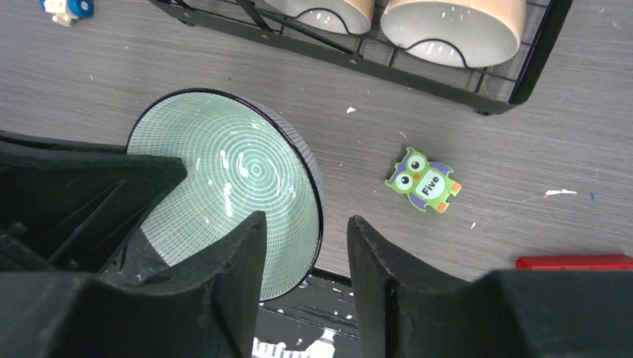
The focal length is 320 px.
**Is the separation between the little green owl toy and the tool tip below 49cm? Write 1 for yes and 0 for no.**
1

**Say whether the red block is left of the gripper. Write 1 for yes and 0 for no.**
0

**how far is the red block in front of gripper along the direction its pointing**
5.6cm.

